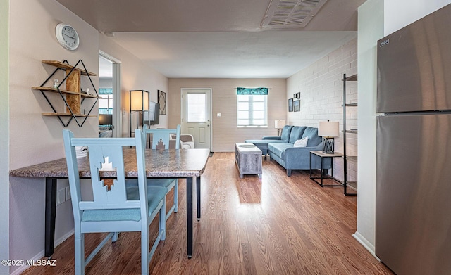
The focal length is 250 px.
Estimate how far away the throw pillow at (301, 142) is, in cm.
482.0
